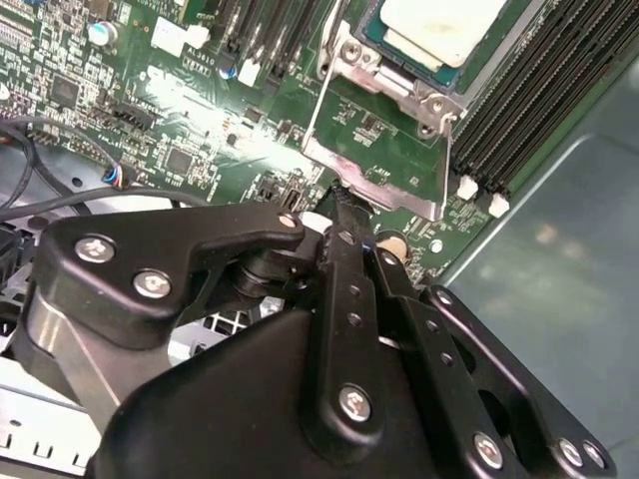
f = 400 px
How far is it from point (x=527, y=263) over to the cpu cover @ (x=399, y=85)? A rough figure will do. about 104 mm
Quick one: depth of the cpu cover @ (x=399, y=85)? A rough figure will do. about 176 mm
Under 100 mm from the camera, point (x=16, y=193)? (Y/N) N
